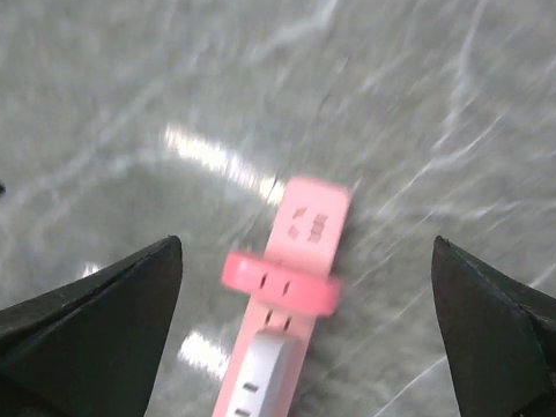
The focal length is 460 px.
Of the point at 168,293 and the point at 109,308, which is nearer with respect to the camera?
the point at 109,308

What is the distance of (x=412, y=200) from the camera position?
31.5cm

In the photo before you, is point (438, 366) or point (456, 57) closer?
point (438, 366)

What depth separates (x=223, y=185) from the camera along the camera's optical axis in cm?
34.0

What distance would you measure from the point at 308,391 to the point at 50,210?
0.764 feet

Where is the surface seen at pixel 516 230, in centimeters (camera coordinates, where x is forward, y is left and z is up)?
(29.9, -16.4, -1.5)

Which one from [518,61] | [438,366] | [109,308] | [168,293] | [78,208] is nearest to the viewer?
[109,308]

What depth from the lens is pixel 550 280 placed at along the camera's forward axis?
0.290 m

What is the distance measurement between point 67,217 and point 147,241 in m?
0.067

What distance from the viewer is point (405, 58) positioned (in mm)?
334

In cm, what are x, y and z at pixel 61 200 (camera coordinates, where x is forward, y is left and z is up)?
(36.0, 16.3, 0.6)

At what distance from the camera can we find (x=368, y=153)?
12.84 inches

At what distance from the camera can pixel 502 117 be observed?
314 millimetres

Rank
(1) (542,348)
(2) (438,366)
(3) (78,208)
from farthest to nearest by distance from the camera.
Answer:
(3) (78,208), (2) (438,366), (1) (542,348)

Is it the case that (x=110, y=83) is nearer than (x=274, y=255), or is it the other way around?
(x=274, y=255)

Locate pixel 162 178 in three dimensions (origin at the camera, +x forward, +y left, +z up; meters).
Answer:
(0.349, 0.086, 0.023)

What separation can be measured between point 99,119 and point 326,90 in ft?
0.586

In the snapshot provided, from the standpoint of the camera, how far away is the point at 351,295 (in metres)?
0.311

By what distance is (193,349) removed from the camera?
0.323m

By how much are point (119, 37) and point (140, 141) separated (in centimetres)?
9.3

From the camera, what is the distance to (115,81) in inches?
14.58

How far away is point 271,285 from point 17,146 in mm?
255

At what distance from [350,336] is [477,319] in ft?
0.707
